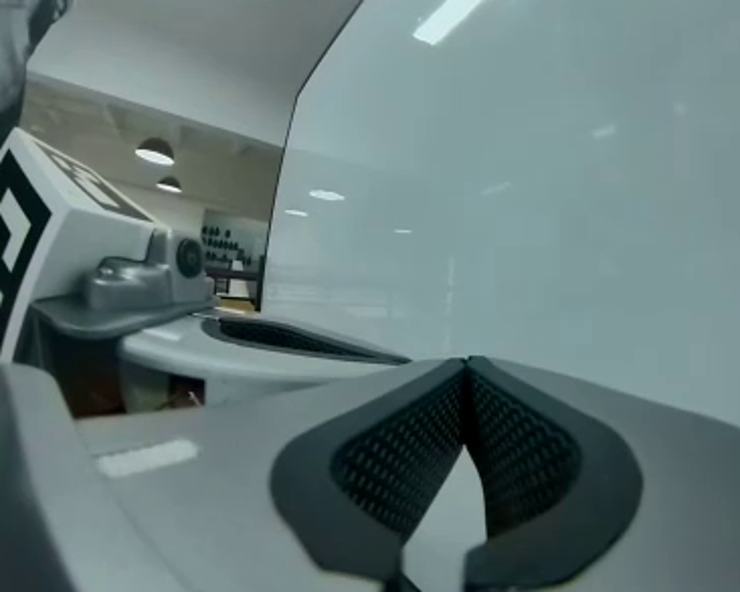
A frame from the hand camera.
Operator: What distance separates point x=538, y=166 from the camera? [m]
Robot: That's 0.15 metres.
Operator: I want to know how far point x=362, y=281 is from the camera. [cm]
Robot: Approximately 37 centimetres.
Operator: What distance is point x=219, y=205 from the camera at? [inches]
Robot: The camera is 181 inches from point x=219, y=205.
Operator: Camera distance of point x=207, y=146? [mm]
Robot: It's 4068 millimetres away.
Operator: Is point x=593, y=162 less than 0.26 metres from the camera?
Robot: Yes
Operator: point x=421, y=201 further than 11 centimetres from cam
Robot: Yes
